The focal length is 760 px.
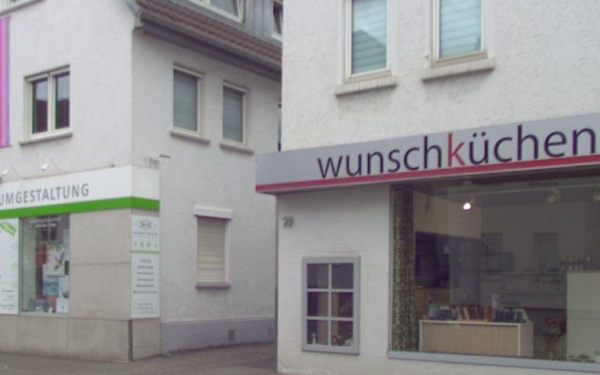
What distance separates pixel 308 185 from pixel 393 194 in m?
1.30

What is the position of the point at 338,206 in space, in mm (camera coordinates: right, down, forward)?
(591, 304, 12230)

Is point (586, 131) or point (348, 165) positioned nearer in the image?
point (586, 131)

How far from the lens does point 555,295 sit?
45.9 feet

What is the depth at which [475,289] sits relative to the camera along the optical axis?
1481 cm

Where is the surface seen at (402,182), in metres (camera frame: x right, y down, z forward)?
(1.51, -0.06, 11.73)

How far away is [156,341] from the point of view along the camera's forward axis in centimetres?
1498

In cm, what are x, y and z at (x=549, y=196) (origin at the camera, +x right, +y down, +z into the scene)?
(441, 20, 1430)

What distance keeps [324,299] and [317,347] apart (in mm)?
954

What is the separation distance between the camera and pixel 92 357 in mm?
14953

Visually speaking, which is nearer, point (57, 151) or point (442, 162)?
point (442, 162)

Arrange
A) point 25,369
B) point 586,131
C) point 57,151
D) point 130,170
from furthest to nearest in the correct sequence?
1. point 57,151
2. point 130,170
3. point 25,369
4. point 586,131

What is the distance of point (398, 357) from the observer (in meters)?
11.4

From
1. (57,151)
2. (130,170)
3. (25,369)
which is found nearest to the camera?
(25,369)

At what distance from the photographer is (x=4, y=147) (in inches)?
682

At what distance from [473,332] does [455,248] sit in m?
3.80

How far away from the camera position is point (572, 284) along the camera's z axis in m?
13.9

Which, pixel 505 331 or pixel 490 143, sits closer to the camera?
pixel 490 143

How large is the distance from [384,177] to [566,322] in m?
4.06

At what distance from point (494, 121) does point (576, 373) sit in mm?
3472

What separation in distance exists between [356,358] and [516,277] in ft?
13.6

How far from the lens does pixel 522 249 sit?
14.4 meters

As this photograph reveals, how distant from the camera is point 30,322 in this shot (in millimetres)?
16112
